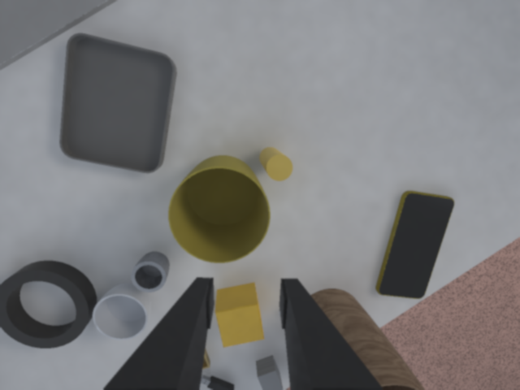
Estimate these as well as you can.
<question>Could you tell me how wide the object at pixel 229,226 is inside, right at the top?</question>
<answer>8.7 centimetres</answer>
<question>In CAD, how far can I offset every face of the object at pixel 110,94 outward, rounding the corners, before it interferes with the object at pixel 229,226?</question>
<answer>3.2 centimetres</answer>
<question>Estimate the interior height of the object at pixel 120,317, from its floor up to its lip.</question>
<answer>2.8 centimetres</answer>
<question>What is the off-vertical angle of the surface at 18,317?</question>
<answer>0 degrees</answer>
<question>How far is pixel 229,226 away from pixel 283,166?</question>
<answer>11.7 centimetres</answer>
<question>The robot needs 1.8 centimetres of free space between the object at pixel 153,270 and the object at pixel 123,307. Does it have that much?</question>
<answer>No</answer>
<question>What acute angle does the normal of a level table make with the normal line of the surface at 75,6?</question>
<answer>0 degrees</answer>
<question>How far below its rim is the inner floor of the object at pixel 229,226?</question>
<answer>9.4 centimetres</answer>
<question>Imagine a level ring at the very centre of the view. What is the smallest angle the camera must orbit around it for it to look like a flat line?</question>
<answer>75 degrees</answer>
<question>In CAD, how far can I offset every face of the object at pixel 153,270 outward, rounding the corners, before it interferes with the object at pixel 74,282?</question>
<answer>6.2 centimetres</answer>
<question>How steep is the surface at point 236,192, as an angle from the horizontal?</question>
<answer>0 degrees</answer>
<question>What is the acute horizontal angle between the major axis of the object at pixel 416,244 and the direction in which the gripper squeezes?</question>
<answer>82 degrees</answer>
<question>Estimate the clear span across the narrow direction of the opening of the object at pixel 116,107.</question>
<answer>10.1 centimetres</answer>
